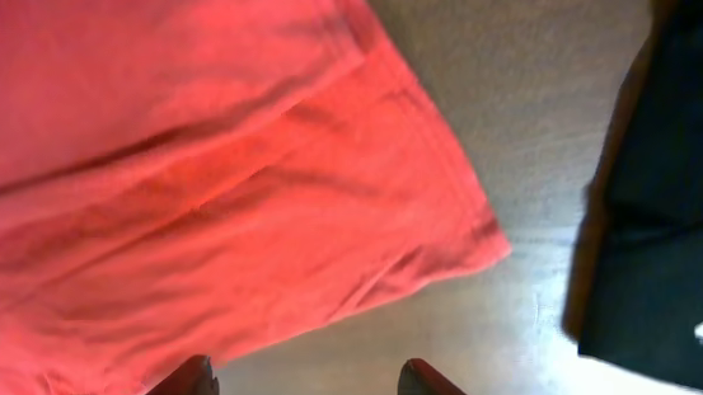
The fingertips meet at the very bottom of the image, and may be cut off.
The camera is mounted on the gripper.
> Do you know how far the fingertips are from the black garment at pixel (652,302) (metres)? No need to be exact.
Roughly 0.23m.
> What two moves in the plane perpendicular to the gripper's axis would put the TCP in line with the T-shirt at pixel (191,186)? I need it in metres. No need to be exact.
0.08m left / 0.02m down.
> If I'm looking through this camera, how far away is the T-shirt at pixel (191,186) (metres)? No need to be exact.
Roughly 0.29m.
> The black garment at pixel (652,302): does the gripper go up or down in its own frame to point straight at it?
Down.
